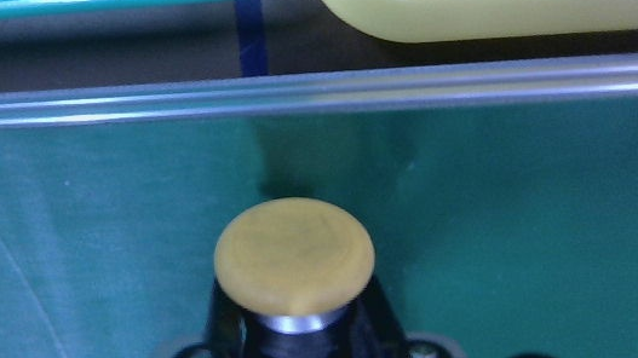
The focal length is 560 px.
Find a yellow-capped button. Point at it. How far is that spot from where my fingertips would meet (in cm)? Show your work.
Where the fingertips would meet: at (294, 310), depth ≈ 16.0 cm
Yellow-capped button: at (294, 255), depth ≈ 13.6 cm
Forward = object depth - fingertip depth = 13.6 - 16.0 = -2.4 cm
Right of the fingertips ≈ -0.2 cm
Down from the fingertips ≈ -2.2 cm
Straight-line distance = sqrt(forward^2 + right^2 + down^2) = sqrt((-2.4)^2 + (-0.2)^2 + (-2.2)^2) = 3.3 cm
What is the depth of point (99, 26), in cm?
21.6
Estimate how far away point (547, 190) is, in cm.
15.2
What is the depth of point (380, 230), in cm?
16.3
